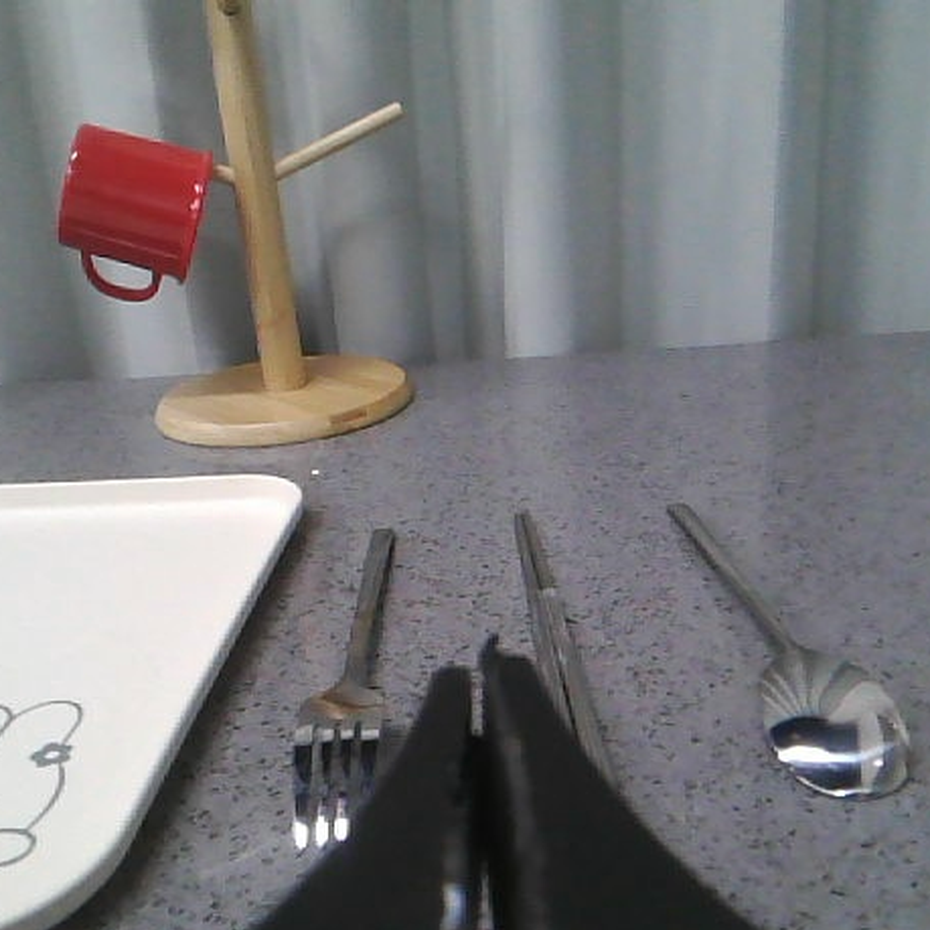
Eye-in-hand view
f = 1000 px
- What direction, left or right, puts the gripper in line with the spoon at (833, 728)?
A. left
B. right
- B
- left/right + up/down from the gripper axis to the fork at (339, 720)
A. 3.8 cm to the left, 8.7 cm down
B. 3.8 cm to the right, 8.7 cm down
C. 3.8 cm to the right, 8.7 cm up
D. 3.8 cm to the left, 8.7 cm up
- A
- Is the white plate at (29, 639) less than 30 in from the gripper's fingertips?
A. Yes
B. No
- A
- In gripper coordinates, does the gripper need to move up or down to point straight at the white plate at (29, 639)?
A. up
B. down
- B
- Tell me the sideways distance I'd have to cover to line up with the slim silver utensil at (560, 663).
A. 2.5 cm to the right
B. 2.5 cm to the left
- A
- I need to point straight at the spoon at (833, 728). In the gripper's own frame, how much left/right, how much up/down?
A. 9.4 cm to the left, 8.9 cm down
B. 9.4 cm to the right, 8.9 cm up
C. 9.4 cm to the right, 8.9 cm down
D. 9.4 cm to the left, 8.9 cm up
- C
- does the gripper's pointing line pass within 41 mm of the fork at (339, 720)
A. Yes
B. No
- B
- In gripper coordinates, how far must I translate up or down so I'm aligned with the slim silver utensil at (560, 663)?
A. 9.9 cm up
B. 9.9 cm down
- B
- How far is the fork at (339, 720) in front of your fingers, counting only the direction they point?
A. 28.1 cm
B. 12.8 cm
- B
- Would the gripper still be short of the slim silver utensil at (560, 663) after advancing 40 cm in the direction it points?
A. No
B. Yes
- A
